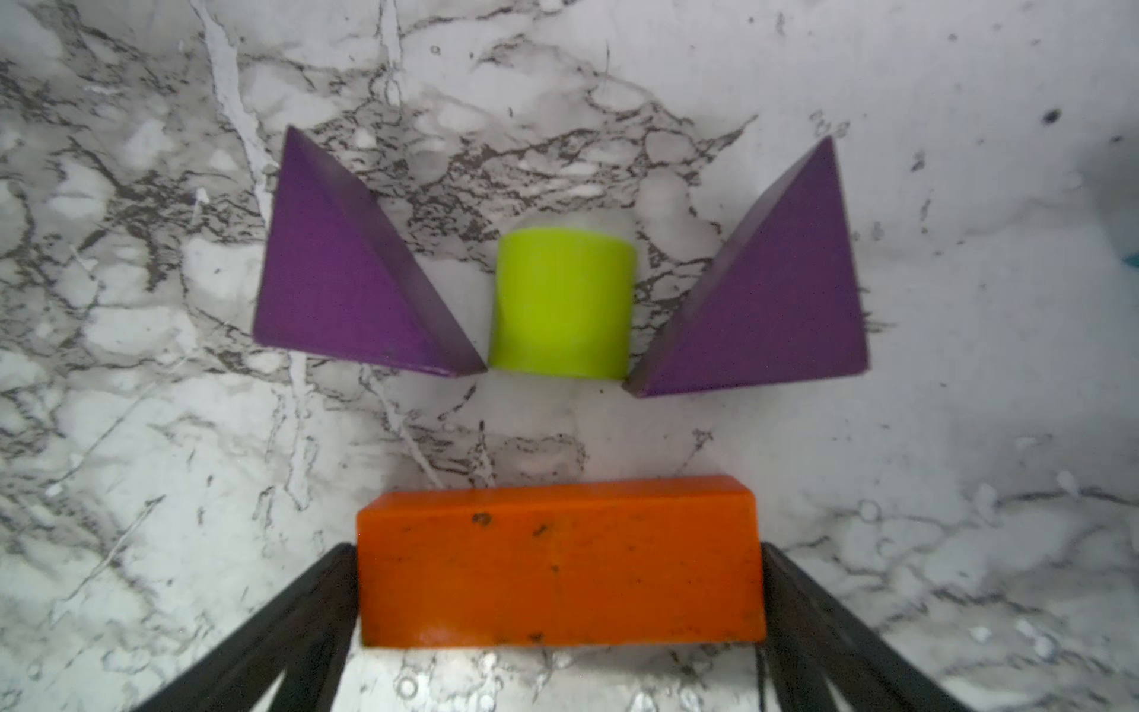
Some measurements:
To bring the orange bar over to the lime-green stub, does the robot need to move it down or up in the image?

up

Based on the image, is the lime-green stub more than 0.02 metres across? Write 1 for yes and 0 for no.

1

